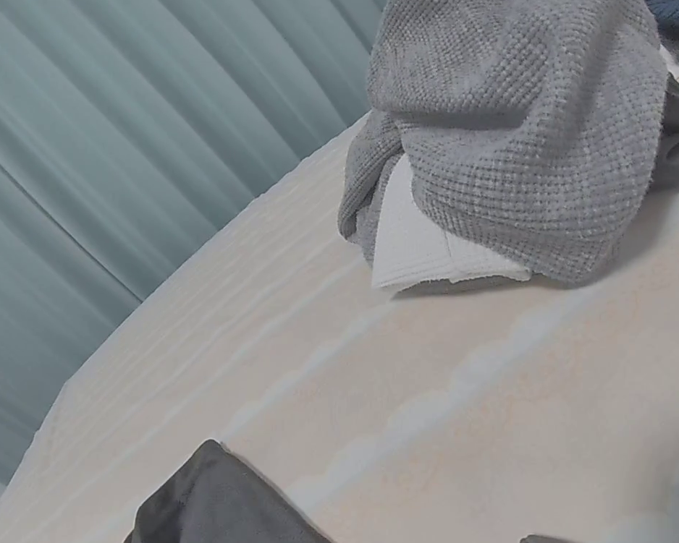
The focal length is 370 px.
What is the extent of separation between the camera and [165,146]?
47.34 inches

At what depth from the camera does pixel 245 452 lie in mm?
167

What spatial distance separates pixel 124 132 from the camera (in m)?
1.160

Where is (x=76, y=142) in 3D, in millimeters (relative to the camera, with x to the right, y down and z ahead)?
(-881, -484, 1132)

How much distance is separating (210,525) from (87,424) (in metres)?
0.460

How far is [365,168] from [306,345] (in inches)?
4.91

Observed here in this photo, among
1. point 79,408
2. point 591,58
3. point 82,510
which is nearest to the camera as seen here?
point 591,58

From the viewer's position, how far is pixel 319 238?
357 millimetres

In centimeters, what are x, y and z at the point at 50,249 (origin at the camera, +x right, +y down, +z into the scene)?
(-107.5, -13.9, 121.4)

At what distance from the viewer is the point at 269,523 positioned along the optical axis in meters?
0.106

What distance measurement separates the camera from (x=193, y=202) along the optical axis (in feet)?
4.194

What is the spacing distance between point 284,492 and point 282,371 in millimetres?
82

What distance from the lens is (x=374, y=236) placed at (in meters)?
0.223

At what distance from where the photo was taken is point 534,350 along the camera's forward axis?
0.116 metres

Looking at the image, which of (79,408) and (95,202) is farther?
(95,202)

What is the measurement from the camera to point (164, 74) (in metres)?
1.129

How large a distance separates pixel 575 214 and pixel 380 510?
111 mm

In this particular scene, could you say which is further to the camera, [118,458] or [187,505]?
[118,458]

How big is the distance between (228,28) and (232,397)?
1288 millimetres

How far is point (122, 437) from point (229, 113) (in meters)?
1.144

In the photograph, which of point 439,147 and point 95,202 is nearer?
point 439,147

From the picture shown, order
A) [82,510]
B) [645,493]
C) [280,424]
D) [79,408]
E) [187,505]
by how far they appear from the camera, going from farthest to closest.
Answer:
[79,408]
[82,510]
[280,424]
[187,505]
[645,493]

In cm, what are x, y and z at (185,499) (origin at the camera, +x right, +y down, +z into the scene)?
(-7.2, 10.1, 14.2)
